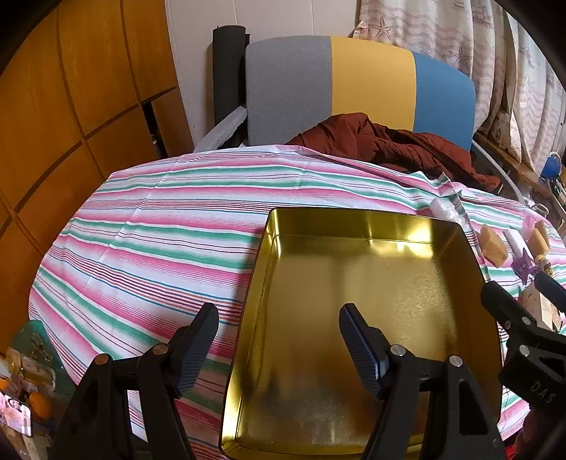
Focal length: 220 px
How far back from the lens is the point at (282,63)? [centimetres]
68 centimetres
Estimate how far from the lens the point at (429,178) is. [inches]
15 inches
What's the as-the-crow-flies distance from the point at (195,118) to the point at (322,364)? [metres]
1.47 metres
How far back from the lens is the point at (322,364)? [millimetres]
191 millimetres
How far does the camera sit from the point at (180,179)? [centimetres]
44 centimetres
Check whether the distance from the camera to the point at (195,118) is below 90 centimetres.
Nope
